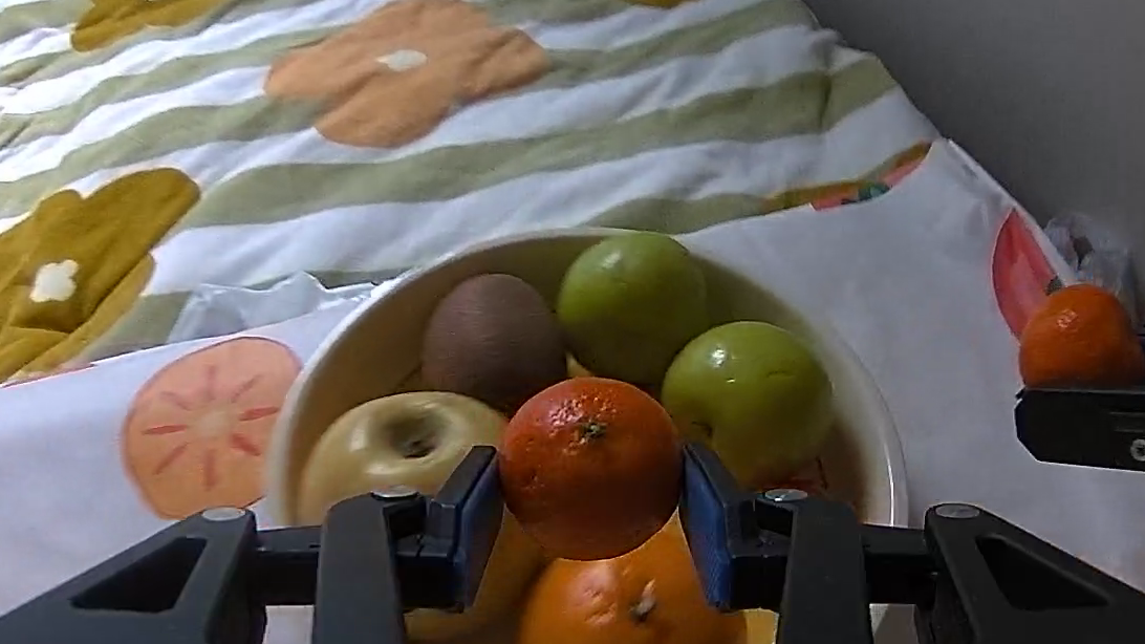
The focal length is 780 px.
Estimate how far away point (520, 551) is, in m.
0.203
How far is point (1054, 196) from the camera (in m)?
0.789
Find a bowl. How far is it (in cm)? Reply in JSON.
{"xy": [879, 410], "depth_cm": 24.9}
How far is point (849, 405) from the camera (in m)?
0.256
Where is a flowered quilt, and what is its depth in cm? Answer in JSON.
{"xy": [396, 64], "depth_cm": 78.1}
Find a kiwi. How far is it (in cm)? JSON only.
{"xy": [491, 337], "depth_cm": 25.9}
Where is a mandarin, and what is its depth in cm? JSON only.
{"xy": [590, 468], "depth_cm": 13.0}
